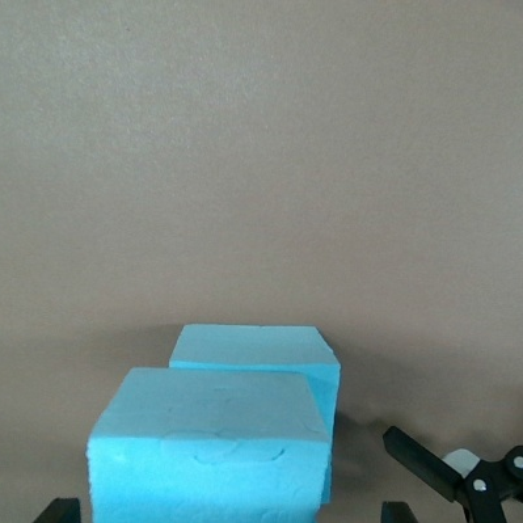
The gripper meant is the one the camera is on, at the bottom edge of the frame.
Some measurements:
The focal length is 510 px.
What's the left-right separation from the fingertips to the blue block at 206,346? 14mm left
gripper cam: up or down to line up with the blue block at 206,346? up
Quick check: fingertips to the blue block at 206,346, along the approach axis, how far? about 48mm
